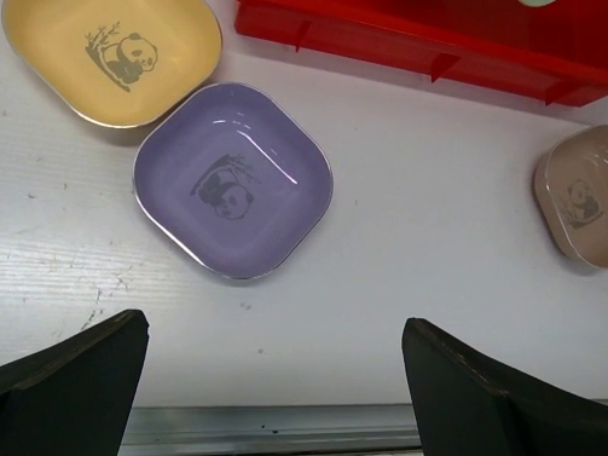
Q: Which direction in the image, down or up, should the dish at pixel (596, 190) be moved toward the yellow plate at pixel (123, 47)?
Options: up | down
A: up
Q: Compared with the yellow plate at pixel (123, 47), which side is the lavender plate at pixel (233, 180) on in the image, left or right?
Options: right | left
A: right
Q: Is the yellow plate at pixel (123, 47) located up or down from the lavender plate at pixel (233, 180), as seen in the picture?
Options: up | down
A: up
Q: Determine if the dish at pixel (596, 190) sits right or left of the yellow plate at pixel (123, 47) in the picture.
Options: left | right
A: right
